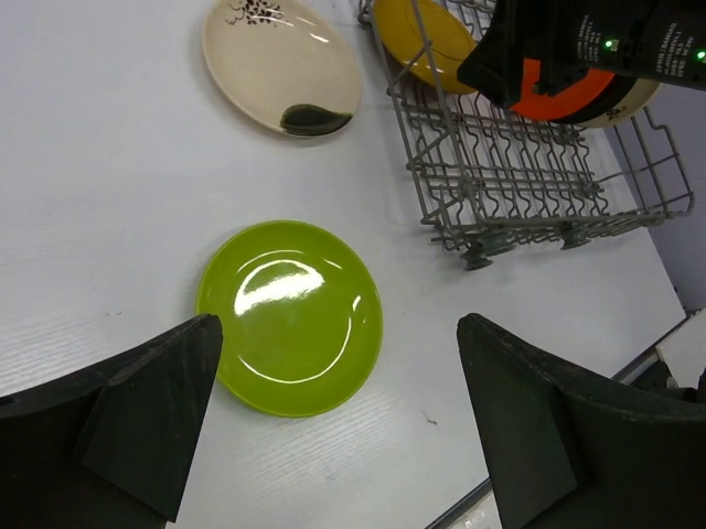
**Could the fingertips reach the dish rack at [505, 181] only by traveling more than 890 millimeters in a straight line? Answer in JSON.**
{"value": false}

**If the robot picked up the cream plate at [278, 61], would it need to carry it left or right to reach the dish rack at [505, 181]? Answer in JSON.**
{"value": "right"}

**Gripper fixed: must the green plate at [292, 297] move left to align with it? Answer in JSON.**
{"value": false}

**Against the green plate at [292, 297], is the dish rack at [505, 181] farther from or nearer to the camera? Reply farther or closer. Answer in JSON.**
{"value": "farther"}

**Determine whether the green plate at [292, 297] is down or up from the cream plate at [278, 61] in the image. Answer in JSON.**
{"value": "down"}

